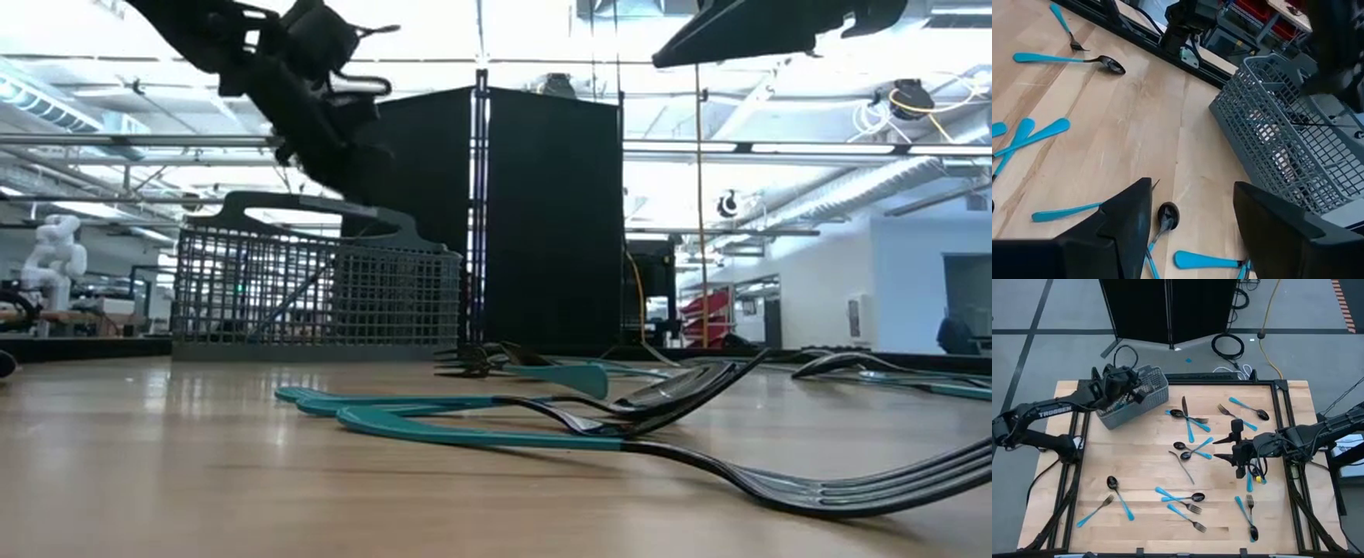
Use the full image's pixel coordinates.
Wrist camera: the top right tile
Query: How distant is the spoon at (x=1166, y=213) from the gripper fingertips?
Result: About 258 mm straight-line.
